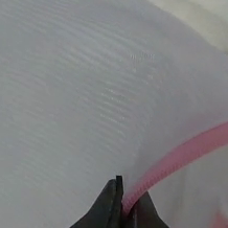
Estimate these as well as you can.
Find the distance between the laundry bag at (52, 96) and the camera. 25.1 cm.
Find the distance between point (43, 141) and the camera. 25.4 cm.
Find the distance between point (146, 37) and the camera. 24.8 cm.
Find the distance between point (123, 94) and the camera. 24.0 cm.
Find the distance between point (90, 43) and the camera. 24.8 cm.
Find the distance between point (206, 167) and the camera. 25.8 cm.
